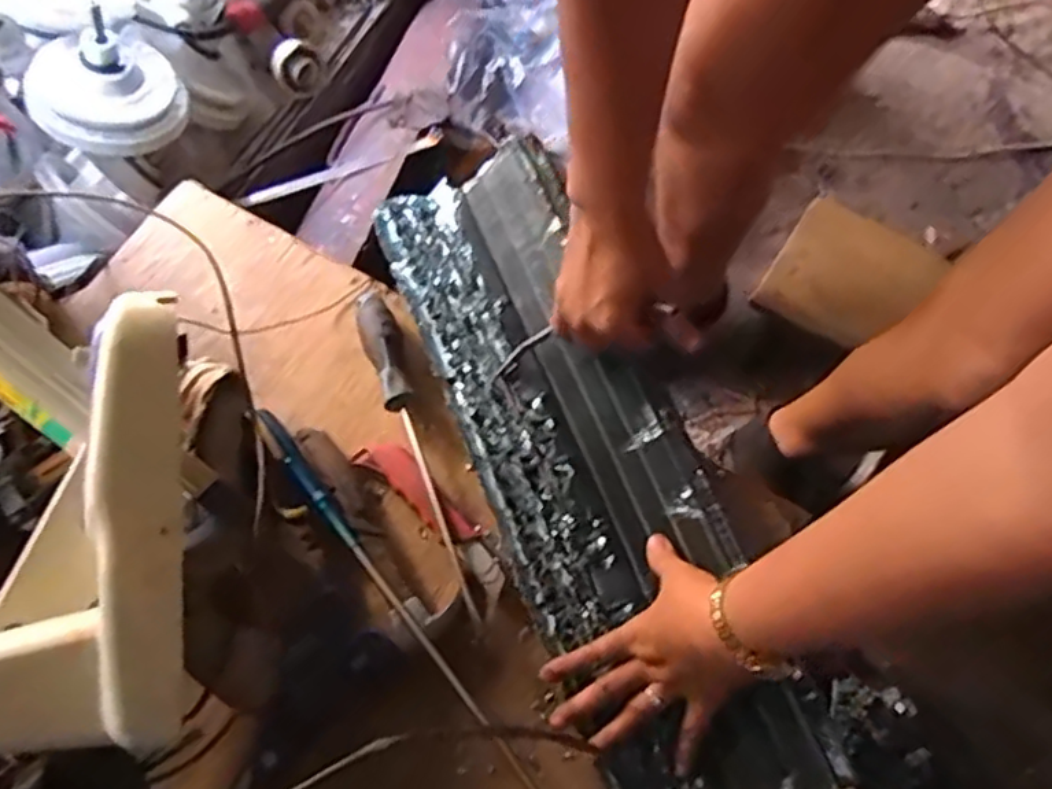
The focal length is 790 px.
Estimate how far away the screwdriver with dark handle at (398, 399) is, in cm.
63.8
